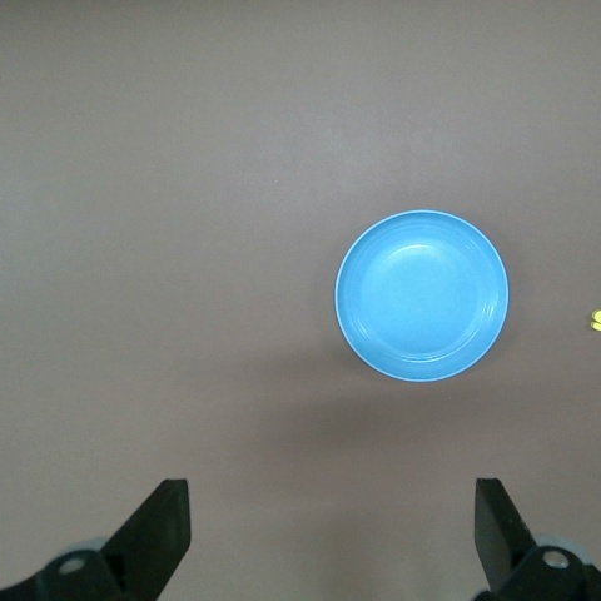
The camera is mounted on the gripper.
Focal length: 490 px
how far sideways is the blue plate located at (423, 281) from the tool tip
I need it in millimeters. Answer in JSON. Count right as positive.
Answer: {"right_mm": 79}
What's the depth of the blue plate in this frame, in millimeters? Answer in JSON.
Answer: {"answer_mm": 569}
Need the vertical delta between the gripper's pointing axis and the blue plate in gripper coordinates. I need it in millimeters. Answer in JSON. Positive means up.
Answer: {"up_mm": 56}
